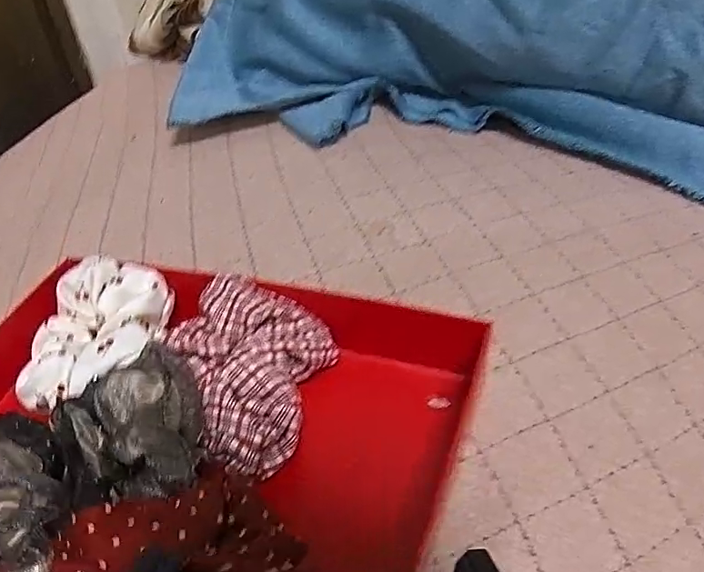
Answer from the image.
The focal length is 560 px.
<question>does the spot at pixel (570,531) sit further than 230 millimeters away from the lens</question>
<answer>nope</answer>
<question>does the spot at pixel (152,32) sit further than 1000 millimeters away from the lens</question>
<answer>nope</answer>
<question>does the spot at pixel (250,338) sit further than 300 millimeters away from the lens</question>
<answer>nope</answer>
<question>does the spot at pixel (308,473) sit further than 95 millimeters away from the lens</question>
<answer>yep</answer>
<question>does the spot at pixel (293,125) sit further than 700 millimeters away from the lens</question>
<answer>nope</answer>
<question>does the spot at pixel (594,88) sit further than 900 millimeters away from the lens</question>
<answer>nope</answer>
